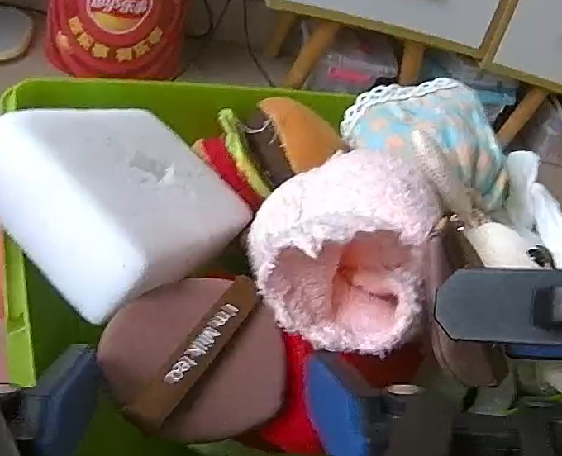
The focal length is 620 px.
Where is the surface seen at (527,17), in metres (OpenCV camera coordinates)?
(0.433, -0.355, 0.963)

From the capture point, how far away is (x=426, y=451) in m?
0.084

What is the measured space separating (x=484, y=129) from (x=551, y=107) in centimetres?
104.0

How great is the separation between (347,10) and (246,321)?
84.9 cm

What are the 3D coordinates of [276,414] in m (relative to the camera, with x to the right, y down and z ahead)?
(-0.001, 0.049, 0.159)

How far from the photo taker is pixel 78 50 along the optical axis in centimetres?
95.1

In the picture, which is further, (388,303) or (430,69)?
(430,69)

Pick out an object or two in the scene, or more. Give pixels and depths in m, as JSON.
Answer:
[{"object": "white sponge block", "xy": [117, 198], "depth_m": 0.180}, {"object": "round brown plush", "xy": [192, 372], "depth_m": 0.155}, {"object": "rolled pink towel", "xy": [340, 264], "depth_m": 0.160}, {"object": "green bin", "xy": [24, 306], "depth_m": 0.171}, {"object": "burger plush", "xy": [278, 144], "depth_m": 0.262}]

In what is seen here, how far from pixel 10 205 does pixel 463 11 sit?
3.071 feet

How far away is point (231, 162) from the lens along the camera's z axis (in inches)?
10.14

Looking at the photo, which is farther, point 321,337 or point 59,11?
point 59,11

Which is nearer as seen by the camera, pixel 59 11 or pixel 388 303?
pixel 388 303

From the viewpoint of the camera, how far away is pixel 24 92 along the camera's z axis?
0.253 m

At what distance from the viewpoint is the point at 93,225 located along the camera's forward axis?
167 millimetres

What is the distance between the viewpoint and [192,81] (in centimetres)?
103.8

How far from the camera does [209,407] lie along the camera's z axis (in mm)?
154

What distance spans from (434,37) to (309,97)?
0.740 metres

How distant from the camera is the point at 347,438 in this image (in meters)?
0.104
